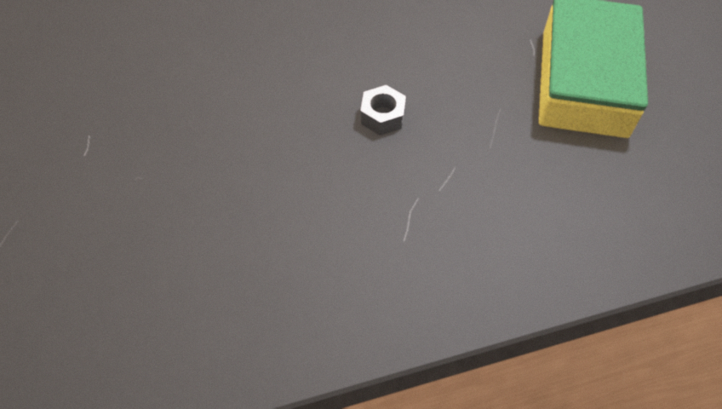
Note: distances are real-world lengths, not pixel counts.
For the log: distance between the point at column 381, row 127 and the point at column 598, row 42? 6 inches
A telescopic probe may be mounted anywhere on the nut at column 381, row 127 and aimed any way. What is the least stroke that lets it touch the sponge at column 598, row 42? 3 inches
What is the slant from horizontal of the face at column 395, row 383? 90°
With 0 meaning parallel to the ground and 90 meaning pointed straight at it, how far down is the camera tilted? 58°
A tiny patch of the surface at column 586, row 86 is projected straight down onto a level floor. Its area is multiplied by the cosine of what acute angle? 0°
